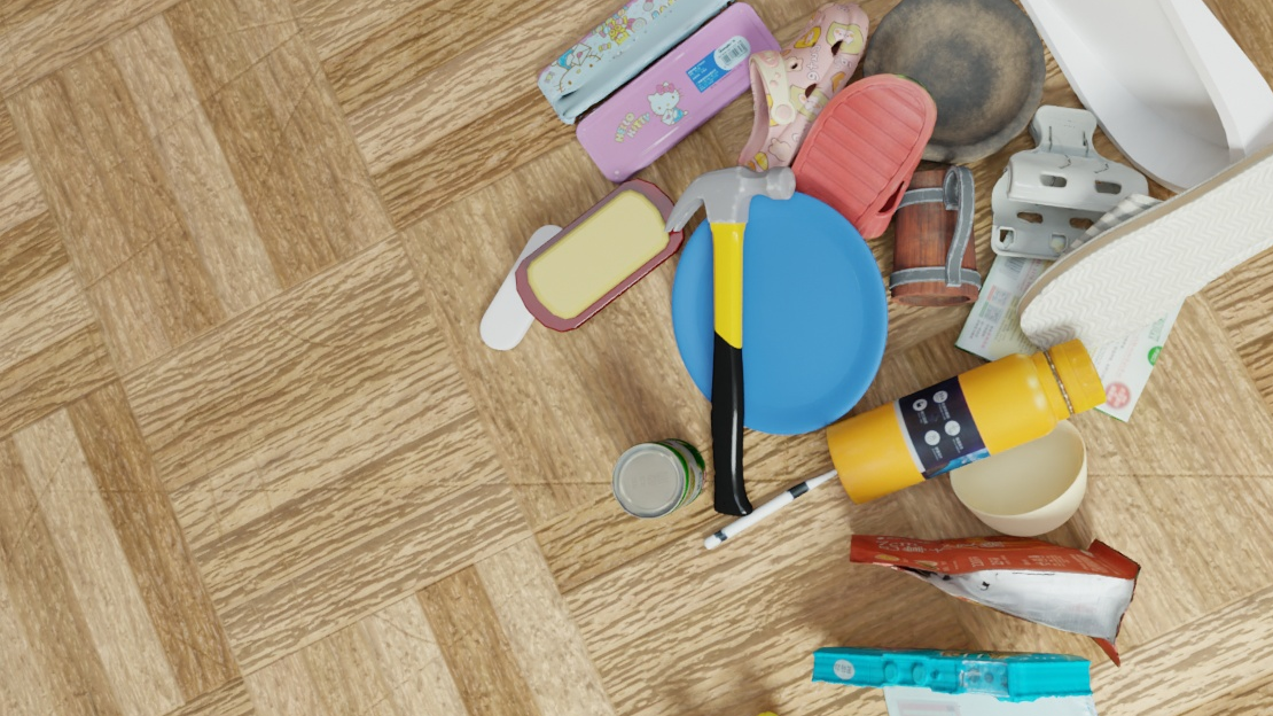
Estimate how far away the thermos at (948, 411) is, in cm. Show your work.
Edge pixels: (834, 467), (1096, 369)
Actual size parallel to the image plane: about 24.6 cm
Size in the image = sqrt((1096 - 834)^2 + (467 - 369)^2) = 280 px
Focal length: about 1050 px
Distance = focal length * actual size / size in the image = 1050 * 24.6 / 280 = 92.2 cm
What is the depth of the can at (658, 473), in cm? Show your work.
Edge pixels: (612, 478), (704, 478)
Actual size parallel to the image plane: about 8.4 cm
Size in the image = 704 - 612 = 92 px
Distance = focal length * actual size / size in the image = 1050 * 8.4 / 92 = 95.9 cm
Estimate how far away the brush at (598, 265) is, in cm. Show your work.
Edge pixels: (527, 310), (670, 199)
Actual size parallel to the image plane: about 17.3 cm
Size in the image = sqrt((670 - 527)^2 + (310 - 199)^2) = 181 px
Distance = focal length * actual size / size in the image = 1050 * 17.3 / 181 = 100.4 cm
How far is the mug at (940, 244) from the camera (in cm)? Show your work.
Edge pixels: (926, 168), (937, 306)
Actual size parallel to the image plane: about 12.4 cm
Size in the image = sqrt((937 - 926)^2 + (306 - 168)^2) = 138 px
Distance = focal length * actual size / size in the image = 1050 * 12.4 / 138 = 94.3 cm
